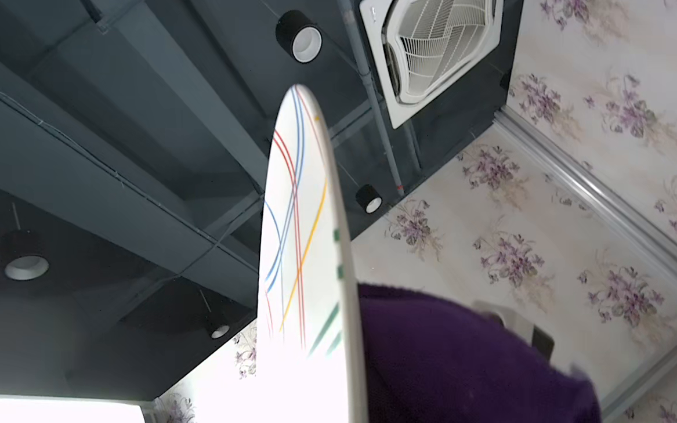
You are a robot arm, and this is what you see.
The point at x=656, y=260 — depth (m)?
0.718
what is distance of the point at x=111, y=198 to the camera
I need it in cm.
223.1
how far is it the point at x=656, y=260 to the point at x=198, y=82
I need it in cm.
203.2
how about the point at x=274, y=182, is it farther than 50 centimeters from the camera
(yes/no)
No
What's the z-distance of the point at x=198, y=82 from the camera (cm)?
208.6
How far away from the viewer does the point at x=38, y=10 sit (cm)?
193.4
